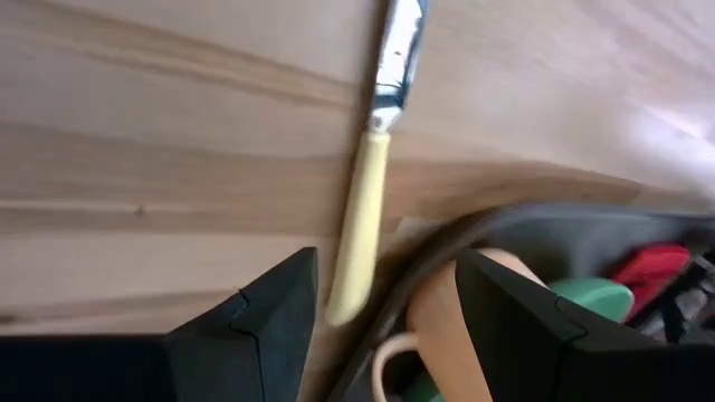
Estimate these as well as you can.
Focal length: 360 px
lateral gap to the cream handle near column 355, row 261	Left: 0.012 m
the shiny blade near column 400, row 37 offset from fingertips	Right: 0.003 m / up: 0.066 m / forward: 0.028 m
fingertips to the cream handle near column 355, row 261 along approach axis	0.046 m
